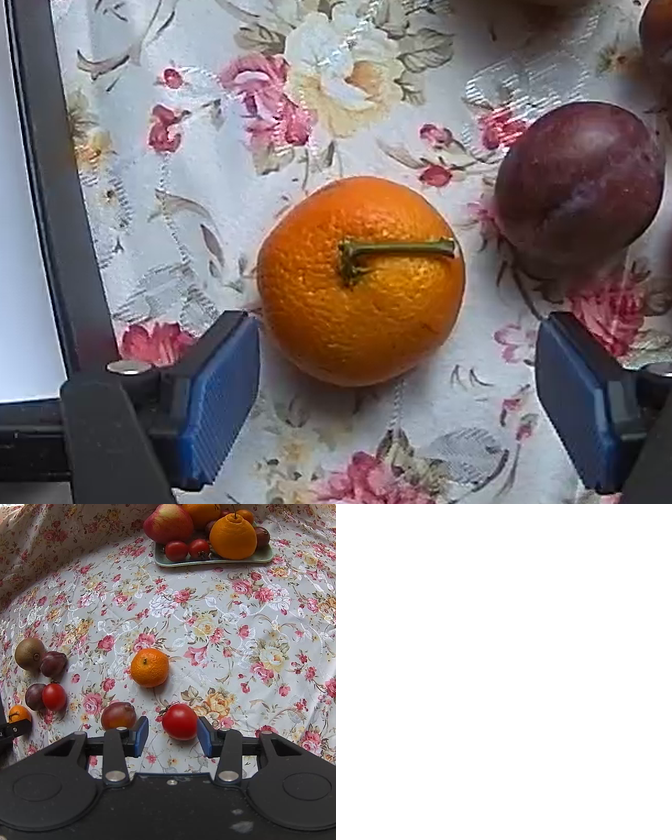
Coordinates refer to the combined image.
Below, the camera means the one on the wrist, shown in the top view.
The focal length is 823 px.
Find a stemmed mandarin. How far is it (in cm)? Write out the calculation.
Pixel: (362, 281)
Edge pixels: (308, 199), (414, 366)
Apparent size = √((414 - 308)² + (366 - 199)²) = 198 px
Real size ≈ 3.9 cm
Depth = focal length · real size / apparent size = 823 · 3.9 / 198 = 16.2 cm
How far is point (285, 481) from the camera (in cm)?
16.8
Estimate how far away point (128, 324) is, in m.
0.18
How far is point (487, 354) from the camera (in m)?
0.18
